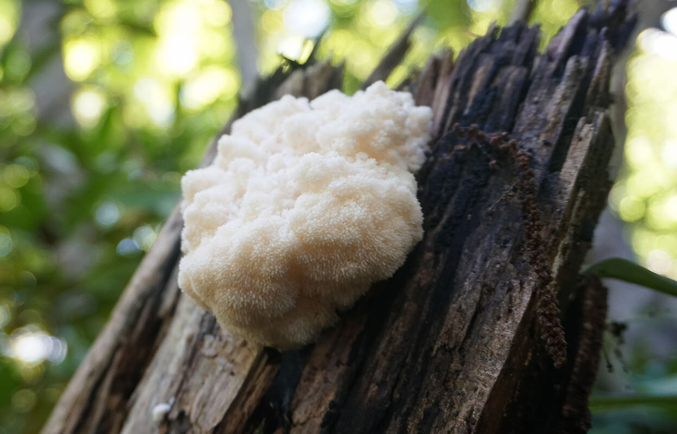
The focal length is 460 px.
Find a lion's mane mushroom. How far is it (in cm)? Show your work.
Pixel: (302, 212)
Edges: (211, 309), (410, 96)
Apparent size = √((410 − 211)² + (309 − 96)²) = 291 px
True size ≈ 13.0 cm
Depth = focal length × true size ÷ apparent size = 460 × 13.0 ÷ 291 = 20.5 cm
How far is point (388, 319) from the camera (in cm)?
21.0
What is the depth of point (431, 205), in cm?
22.4
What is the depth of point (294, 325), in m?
0.208
